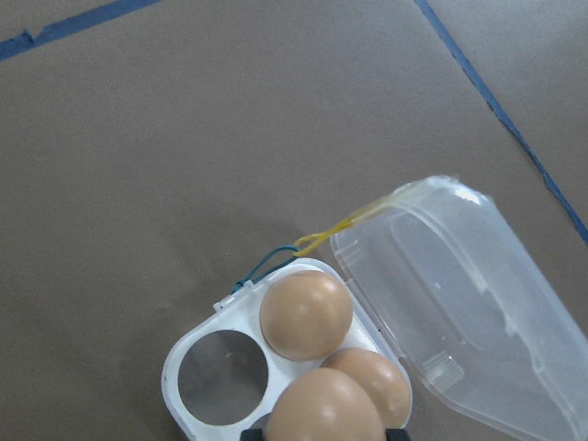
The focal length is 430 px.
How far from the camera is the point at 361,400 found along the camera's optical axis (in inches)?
6.02

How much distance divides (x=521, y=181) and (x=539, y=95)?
0.277ft

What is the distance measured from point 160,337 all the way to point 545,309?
0.174 meters

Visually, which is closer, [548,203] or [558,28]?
[548,203]

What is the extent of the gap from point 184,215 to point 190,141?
1.77 inches

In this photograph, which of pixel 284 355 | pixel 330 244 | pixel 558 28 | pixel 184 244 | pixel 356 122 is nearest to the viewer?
pixel 284 355

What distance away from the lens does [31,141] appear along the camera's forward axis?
0.223 m

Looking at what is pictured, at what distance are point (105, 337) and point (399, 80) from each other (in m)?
0.252

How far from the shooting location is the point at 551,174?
0.333m

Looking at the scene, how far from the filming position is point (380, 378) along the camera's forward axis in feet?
0.643

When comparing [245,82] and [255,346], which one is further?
[245,82]

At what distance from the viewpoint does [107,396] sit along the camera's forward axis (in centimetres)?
20.7

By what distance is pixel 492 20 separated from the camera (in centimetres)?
35.3

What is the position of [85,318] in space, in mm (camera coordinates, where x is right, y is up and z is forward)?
(-104, -47, 212)

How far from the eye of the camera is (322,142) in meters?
0.277

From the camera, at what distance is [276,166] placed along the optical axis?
0.861ft

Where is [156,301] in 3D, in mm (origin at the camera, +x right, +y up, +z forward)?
(-72, -41, 224)

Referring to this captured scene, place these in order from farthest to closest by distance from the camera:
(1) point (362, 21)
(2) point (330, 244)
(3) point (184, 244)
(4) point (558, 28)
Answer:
1. (4) point (558, 28)
2. (1) point (362, 21)
3. (2) point (330, 244)
4. (3) point (184, 244)

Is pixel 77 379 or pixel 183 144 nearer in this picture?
pixel 77 379

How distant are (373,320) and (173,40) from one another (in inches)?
7.99

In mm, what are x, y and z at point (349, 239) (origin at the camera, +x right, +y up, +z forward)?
(28, -8, 218)

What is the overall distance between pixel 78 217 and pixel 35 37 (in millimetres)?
106

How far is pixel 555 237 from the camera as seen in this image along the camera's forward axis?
31.9 centimetres
